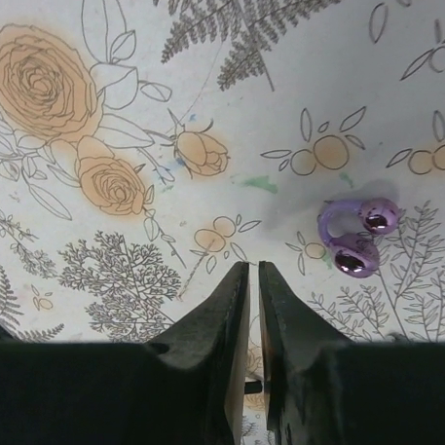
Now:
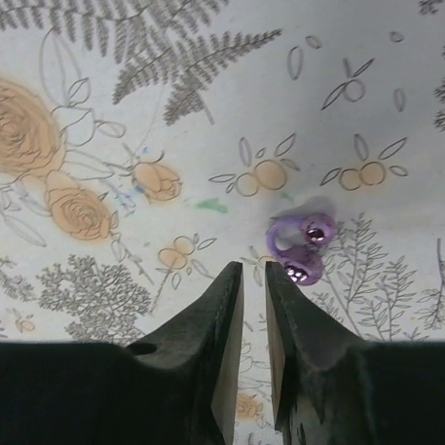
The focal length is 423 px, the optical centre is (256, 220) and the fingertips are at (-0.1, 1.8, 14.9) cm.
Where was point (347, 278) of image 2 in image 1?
[399, 271]
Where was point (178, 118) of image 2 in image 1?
[234, 82]
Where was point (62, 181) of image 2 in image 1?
[96, 149]
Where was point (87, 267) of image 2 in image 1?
[114, 245]
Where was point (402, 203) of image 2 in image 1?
out of view
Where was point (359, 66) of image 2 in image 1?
out of view
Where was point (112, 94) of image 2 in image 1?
[161, 51]
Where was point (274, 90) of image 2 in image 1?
[348, 54]
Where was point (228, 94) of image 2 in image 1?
[295, 57]
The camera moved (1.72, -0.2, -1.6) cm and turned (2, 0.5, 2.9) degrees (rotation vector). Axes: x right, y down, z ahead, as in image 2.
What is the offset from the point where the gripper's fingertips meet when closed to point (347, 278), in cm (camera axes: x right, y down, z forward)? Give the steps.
In image 1: (399, 271)
Lens distortion: small
Corrected for the turn = (399, 271) rotated by (-2, -0.5, -2.9) degrees = (398, 279)
Parallax in x = 398 − 347 = 51 px
Pixels from centre = 398 − 256 = 142 px
Depth = (focal length × move right − pixels from centre × move ahead) / parallax = (423 × 1.72 − 142 × (-1.6)) / 51 = (727.56 − (-227.2)) / 51 = 954.76 / 51 = 18.7 cm
Right of the camera = (x − centre x) × depth / focal length = (347 − 256) × 18.7 / 423 = 4.0 cm
Down from the camera = (y − centre y) × depth / focal length = (278 − 220) × 18.7 / 423 = 2.6 cm
Offset = (right, down, depth) − fingertips = (4.0, 2.6, 18.7) − (-0.1, 1.8, 14.9) = (4.1, 0.8, 3.8) cm
Between the fingers? no
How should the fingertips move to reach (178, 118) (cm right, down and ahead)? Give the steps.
In image 1: (234, 82)
Lens distortion: small
Corrected for the turn = (234, 82) rotated by (-2, -0.5, -2.9) degrees = (224, 99)
Parallax in x = 224 − 178 = 46 px
Pixels from centre = 224 − 256 = -32 px
Depth = (focal length × move right − pixels from centre × move ahead) / parallax = (423 × 1.72 − (-32) × (-1.6)) / 46 = (727.56 − 51.2) / 46 = 676.36 / 46 = 14.7 cm
Right of the camera = (x − centre x) × depth / focal length = (178 − 256) × 14.7 / 423 = -2.7 cm
Down from the camera = (y − centre y) × depth / focal length = (118 − 220) × 14.7 / 423 = -3.5 cm
Offset = (right, down, depth) − fingertips = (-2.7, -3.5, 14.7) − (-0.1, 1.8, 14.9) = (-2.6, -5.3, -0.2) cm
Between the fingers? no
